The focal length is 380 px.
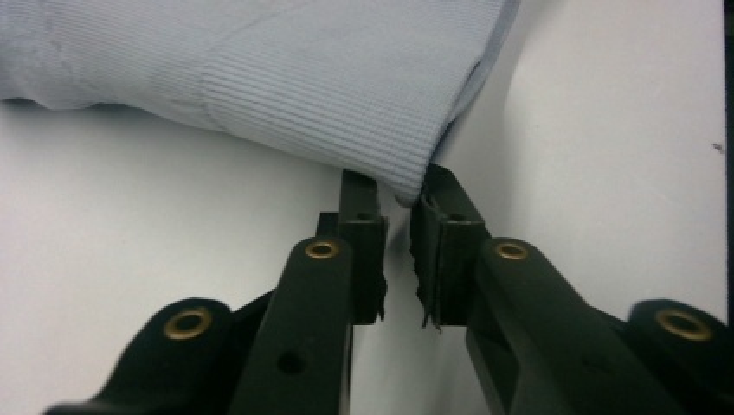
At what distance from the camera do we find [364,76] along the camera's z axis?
103 mm

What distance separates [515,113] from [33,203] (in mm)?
203

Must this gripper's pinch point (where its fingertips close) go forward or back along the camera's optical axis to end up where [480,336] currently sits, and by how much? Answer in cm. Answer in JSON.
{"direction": "back", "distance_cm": 3.5}

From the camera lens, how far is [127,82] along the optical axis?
0.12 meters

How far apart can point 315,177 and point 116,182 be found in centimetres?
9.0

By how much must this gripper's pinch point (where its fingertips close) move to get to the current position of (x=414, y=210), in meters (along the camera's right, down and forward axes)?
(0.002, -0.001, -0.016)

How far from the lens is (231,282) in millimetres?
124

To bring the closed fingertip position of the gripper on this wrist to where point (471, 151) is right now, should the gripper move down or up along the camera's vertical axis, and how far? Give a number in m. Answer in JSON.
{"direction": "up", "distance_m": 0.021}

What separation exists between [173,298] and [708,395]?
0.442 feet

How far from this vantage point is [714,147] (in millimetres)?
107

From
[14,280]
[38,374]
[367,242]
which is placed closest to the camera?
[367,242]

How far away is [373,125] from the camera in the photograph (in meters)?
0.09

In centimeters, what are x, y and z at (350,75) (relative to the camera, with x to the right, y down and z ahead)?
(-0.4, -3.6, 10.3)

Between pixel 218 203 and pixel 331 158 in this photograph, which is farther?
pixel 218 203

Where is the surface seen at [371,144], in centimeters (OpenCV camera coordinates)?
(0.1, -1.6, 9.4)

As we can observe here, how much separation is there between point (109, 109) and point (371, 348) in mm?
172

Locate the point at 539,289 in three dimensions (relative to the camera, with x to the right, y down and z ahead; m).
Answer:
(0.029, 0.014, 0.064)

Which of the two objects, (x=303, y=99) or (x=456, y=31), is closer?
(x=303, y=99)

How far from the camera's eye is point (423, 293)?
0.09m

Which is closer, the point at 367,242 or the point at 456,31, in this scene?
the point at 367,242

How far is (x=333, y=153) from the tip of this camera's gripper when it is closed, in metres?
0.03

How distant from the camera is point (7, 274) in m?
0.15

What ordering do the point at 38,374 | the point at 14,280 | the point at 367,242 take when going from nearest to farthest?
the point at 367,242 < the point at 38,374 < the point at 14,280

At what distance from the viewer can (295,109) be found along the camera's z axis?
0.10 metres

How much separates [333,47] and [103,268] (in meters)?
0.12

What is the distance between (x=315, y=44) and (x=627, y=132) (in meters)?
0.10

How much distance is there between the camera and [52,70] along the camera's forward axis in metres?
0.14
